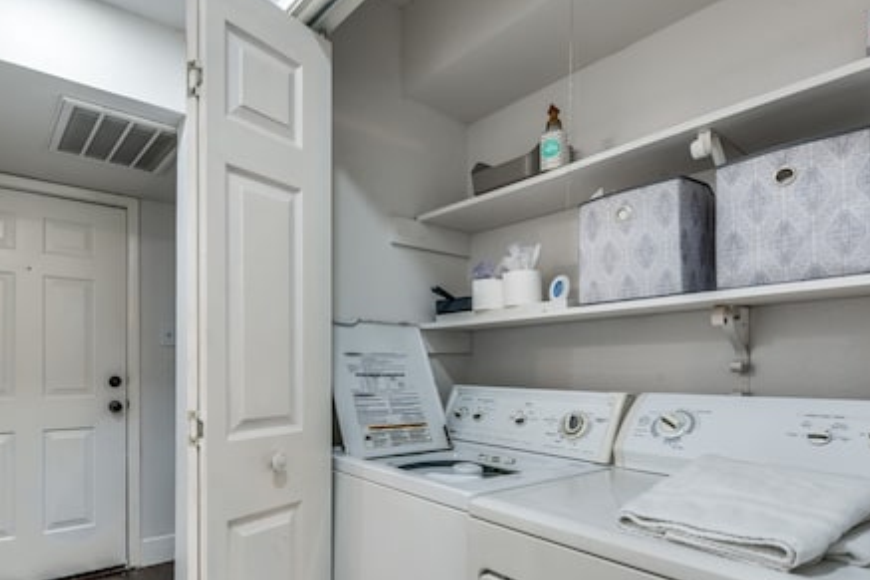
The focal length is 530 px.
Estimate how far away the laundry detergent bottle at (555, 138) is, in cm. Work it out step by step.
Endpoints: (552, 104), (554, 169)
Real size ≈ 19.3 cm
Apparent size = √((554 − 552)² + (169 − 104)²) = 65 px
Depth = focal length × real size / apparent size = 530 × 19.3 / 65 = 157.4 cm
